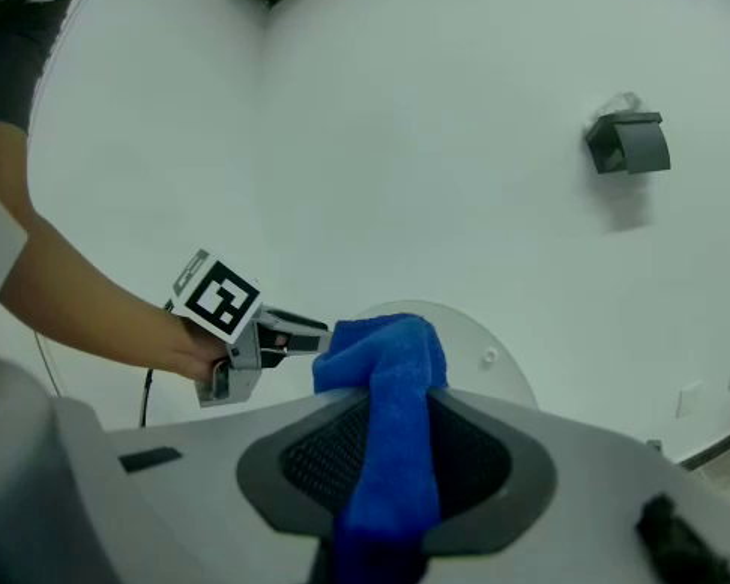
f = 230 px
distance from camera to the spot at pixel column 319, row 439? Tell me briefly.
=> About 6.8 centimeters.
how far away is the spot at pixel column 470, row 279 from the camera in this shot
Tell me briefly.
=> Roughly 50.4 centimeters.
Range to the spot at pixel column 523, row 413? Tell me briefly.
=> Depth: 6.4 centimeters.
